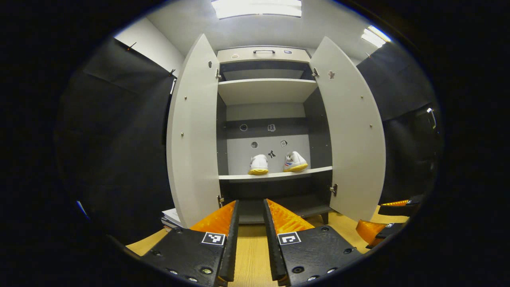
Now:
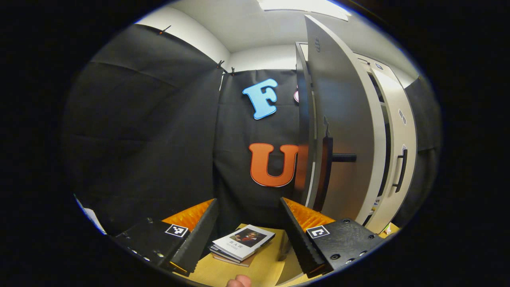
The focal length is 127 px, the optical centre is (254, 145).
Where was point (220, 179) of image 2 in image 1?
hidden
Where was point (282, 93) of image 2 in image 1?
hidden
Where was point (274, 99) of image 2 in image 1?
hidden
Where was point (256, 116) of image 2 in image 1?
hidden
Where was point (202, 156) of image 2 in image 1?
[156, 148]
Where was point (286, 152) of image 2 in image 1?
hidden
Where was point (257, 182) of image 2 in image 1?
hidden
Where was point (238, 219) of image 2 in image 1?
hidden
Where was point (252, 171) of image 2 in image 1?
hidden
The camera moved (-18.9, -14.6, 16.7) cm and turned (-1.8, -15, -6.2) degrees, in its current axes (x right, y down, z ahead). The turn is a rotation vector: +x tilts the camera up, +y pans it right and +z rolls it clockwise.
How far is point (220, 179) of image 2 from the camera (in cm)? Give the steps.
In image 1: hidden, so can't triangulate
Estimated depth: about 81.6 cm
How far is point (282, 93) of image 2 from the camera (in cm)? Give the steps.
In image 1: hidden, so can't triangulate
Estimated depth: about 85.2 cm
